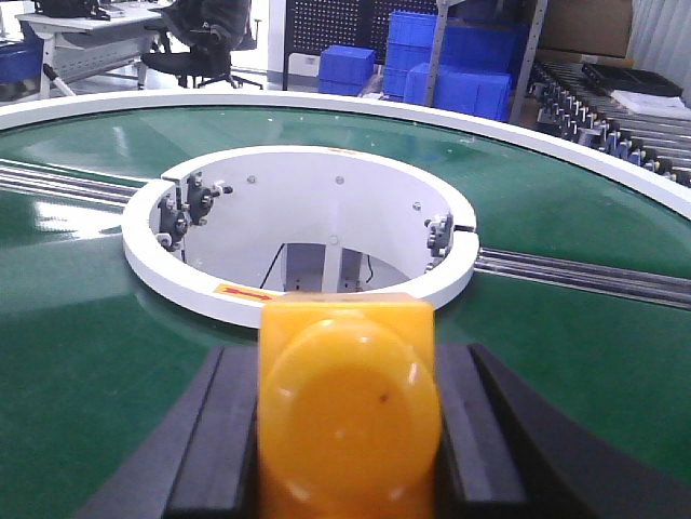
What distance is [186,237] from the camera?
1.005 m

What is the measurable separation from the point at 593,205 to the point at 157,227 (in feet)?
2.923

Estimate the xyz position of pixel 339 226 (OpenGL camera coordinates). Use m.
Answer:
(-0.011, 0.038, -1.255)

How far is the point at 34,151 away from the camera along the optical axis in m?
1.131

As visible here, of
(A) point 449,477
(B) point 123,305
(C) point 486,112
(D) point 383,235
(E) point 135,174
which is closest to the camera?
(A) point 449,477

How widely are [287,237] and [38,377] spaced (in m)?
0.734

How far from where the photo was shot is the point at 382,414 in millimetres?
87

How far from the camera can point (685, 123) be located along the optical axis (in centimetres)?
211.6

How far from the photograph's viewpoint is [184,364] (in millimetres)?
602

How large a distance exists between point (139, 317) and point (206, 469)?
0.636 m

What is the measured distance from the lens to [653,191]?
3.979 feet

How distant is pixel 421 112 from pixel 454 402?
1619 mm

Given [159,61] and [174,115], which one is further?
[159,61]

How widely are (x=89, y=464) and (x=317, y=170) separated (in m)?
0.828

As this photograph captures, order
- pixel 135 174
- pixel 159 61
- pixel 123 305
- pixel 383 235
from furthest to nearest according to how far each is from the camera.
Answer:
pixel 159 61
pixel 383 235
pixel 135 174
pixel 123 305

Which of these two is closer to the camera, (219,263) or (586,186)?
(219,263)

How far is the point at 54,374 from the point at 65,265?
0.763 ft

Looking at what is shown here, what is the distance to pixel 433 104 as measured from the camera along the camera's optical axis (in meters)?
2.469

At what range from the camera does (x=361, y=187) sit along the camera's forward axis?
3.944 ft

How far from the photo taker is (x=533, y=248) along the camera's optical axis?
0.949 m

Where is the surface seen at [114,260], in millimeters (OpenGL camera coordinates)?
(-334, -25, -785)

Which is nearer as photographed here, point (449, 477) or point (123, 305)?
point (449, 477)

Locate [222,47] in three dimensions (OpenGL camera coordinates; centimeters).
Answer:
(-86.4, 139.9, -383.3)
